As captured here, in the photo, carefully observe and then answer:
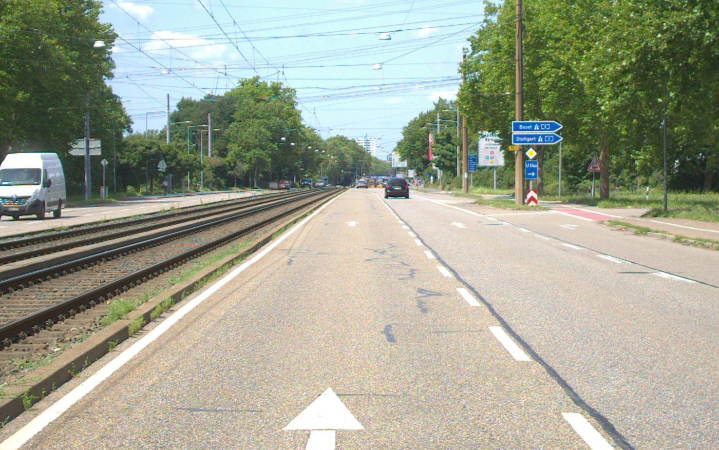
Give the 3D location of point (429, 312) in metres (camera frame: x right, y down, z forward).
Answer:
(0.80, 0.99, 18.91)

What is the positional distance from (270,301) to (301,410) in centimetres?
904

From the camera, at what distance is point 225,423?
1049 centimetres

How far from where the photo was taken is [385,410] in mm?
11056

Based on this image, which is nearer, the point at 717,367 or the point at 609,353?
the point at 717,367

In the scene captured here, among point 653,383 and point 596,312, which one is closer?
point 653,383

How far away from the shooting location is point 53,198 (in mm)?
67630

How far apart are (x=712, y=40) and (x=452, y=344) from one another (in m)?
46.3

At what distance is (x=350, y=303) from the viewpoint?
65.4 ft

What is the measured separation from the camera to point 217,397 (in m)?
11.7

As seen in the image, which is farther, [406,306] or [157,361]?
[406,306]

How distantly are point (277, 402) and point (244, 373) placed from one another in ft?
5.49

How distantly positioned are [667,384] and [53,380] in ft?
15.2

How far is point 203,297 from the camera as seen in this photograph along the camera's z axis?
20.4 m

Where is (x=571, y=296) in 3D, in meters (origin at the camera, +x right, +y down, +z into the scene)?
(2.78, 0.93, 21.90)

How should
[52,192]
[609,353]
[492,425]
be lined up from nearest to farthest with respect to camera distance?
[492,425], [609,353], [52,192]

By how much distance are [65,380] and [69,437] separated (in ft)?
6.05

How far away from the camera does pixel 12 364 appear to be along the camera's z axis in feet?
45.2

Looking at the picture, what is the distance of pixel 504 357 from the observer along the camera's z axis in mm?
14370

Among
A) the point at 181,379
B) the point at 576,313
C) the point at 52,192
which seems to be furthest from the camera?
the point at 52,192

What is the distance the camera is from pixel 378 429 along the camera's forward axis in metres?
10.3

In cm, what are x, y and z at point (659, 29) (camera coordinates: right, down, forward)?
(1067, -688, 5912)

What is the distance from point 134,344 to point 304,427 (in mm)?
4869
